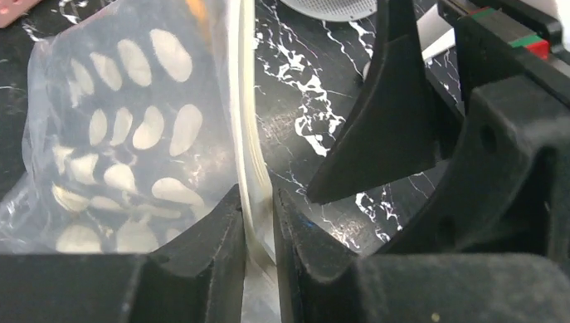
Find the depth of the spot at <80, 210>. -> 310 mm.
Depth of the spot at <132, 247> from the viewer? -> 319 mm.
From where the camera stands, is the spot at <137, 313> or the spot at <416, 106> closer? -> The spot at <137, 313>.
